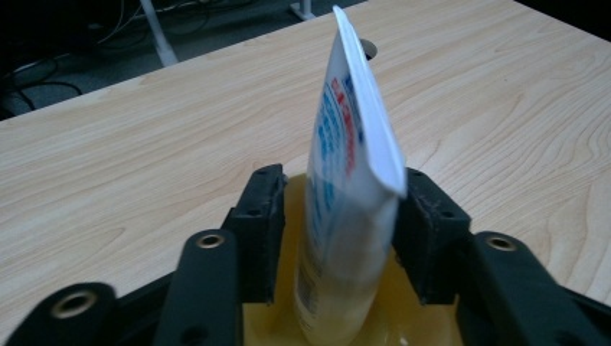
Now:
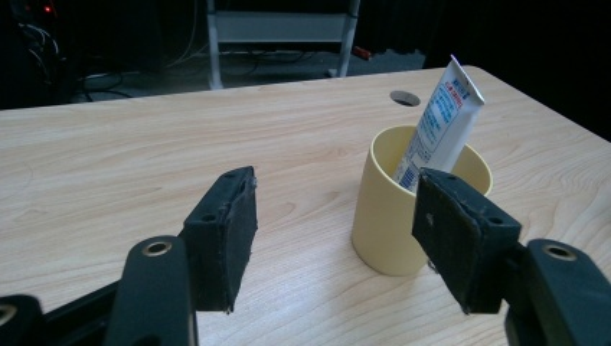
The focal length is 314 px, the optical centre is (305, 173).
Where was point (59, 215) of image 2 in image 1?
out of view
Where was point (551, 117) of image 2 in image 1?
[564, 35]
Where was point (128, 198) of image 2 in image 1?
out of view
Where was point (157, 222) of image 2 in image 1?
out of view
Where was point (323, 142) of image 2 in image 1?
[231, 156]
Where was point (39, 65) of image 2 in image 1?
out of view
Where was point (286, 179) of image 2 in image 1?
[168, 243]
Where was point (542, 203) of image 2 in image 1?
[566, 195]
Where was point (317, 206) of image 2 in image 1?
hidden
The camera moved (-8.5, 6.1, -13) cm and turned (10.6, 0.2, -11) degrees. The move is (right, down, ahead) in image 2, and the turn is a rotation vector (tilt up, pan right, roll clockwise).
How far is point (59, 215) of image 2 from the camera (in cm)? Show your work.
Match in image 1: out of view, so can't triangulate
Depth by eye ≈ 26.6 cm
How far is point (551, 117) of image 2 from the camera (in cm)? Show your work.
Match in image 1: (564, 35)
Lens distortion: small
With the camera's turn undone = (564, 35) rotated by (-10.6, -0.2, 11) degrees = (565, 148)
Disparity in y = 148 − 117 = 31 px
Pixels from centre = 148 − 173 = -25 px
Depth = (focal length × move down − pixels from centre × move ahead) ÷ disparity = (314 × 6.1 − (-25) × (-13)) ÷ 31 = (1915.4 − 325) ÷ 31 = 1590.4 ÷ 31 = 51.3 cm
